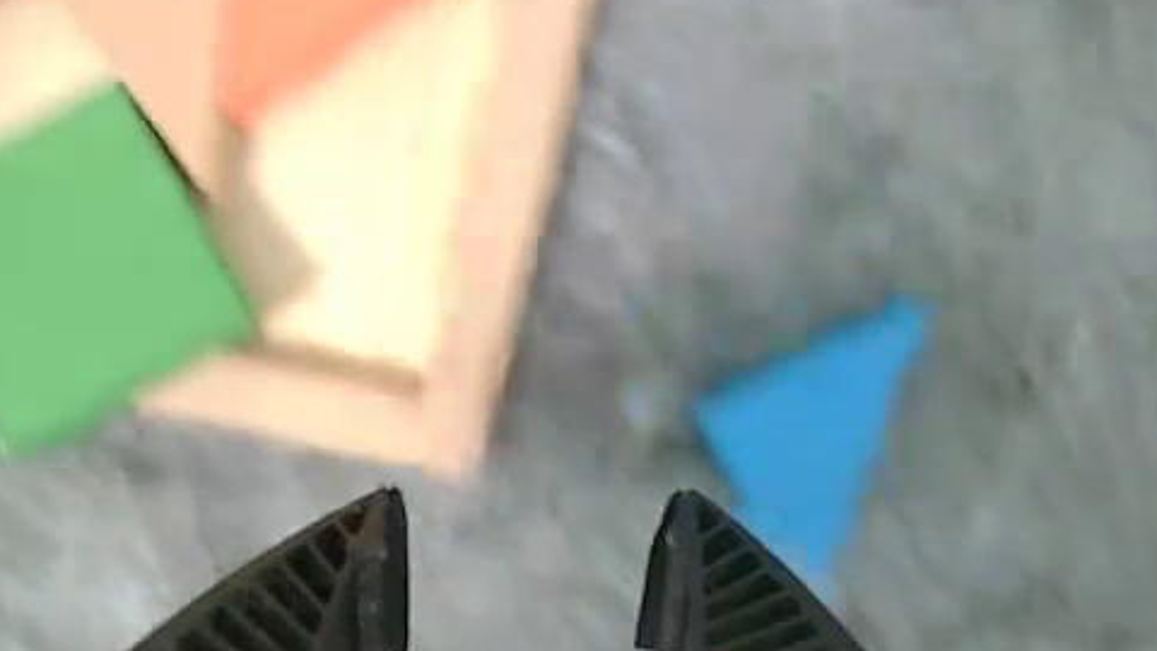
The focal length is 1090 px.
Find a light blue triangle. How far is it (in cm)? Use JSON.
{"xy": [811, 423], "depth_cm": 15.7}
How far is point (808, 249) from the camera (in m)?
0.160
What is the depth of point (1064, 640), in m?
0.171
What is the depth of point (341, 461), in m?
0.164
